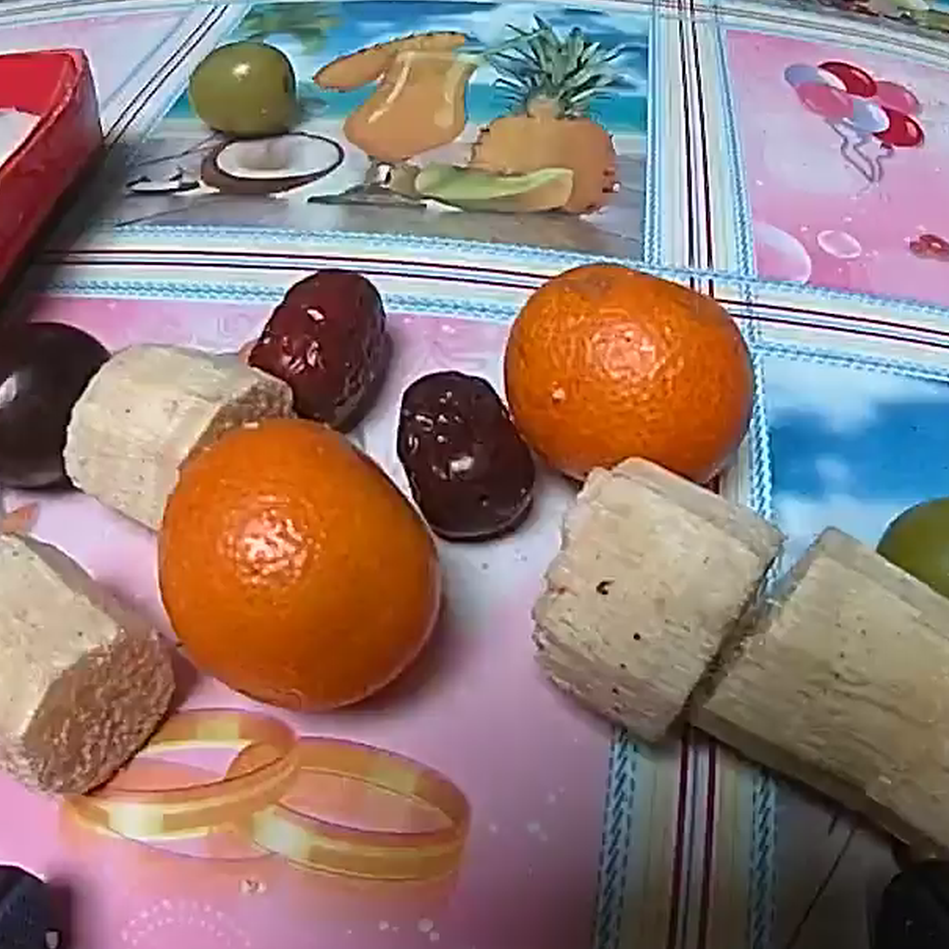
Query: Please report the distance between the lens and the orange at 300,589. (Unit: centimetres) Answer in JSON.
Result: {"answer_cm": 10.8}
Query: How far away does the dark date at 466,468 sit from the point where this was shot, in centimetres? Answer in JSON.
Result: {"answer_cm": 13.4}
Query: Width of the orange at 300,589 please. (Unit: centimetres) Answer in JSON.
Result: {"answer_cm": 3.6}
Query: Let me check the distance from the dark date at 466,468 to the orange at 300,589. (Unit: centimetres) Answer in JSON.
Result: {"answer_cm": 3.6}
